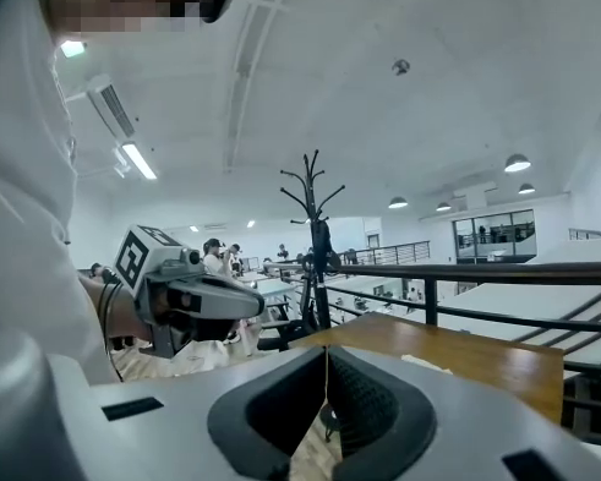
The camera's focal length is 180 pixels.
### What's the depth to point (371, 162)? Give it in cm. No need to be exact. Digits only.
459

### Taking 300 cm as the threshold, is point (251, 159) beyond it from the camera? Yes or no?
Yes.

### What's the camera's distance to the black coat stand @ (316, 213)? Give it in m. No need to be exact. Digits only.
1.05

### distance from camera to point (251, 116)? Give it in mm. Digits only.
2917

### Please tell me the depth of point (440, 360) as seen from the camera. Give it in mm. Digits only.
454

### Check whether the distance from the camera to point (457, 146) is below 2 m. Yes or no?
No.

